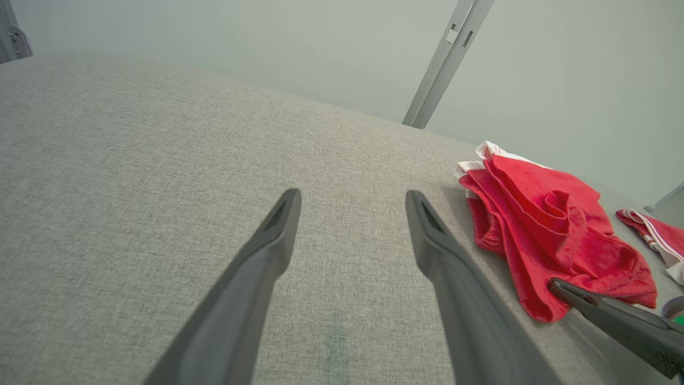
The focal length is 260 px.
Estimate depth: the spot at pixel (327, 307). In mm, please. Tell me briefly.
Approximately 157 millimeters.
Checking: how far is the spot at pixel (81, 67) from my camera right now, in mm? Tell me briefly.
Estimated at 284 millimeters.
Estimate how far the spot at pixel (327, 307) lies from the spot at pixel (609, 206) in the physical scene. In mm, please. Tell me briefly.
Estimated: 518 millimeters.
